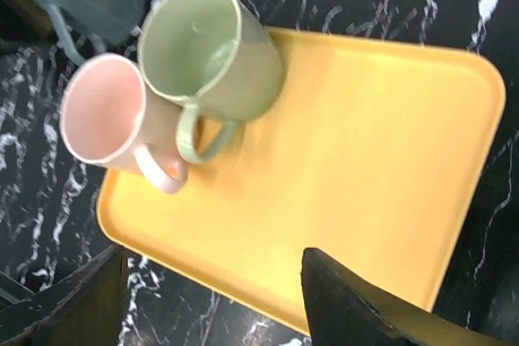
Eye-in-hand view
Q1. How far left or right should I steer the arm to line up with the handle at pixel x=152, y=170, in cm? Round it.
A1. Maybe 5 centimeters left.

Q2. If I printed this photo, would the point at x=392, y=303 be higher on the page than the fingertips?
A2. No.

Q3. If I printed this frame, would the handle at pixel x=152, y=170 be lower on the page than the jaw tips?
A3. No.

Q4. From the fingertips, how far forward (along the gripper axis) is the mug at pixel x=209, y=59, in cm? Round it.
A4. 25 centimeters ahead.

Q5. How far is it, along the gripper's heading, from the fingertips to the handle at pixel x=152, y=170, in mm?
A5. It's 144 millimeters.

